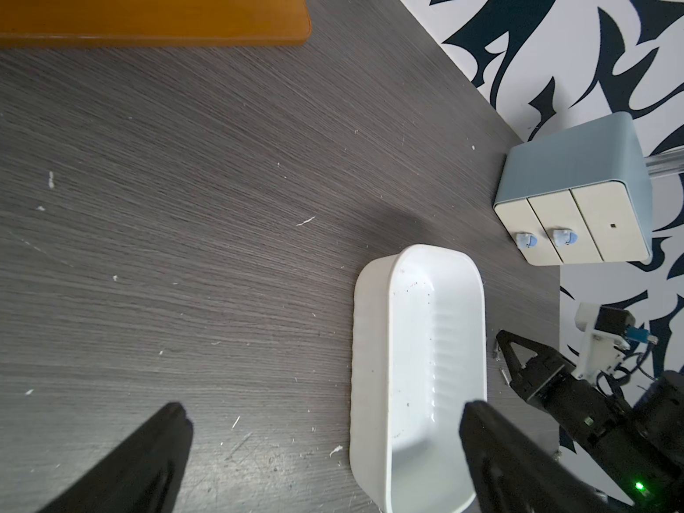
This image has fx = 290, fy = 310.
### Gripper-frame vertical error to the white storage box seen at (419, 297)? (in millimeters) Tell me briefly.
Go 124 millimeters down.

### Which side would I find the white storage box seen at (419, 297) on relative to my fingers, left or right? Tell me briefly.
That's right.

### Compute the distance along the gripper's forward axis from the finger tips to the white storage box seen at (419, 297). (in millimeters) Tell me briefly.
248 millimeters from the fingertips.

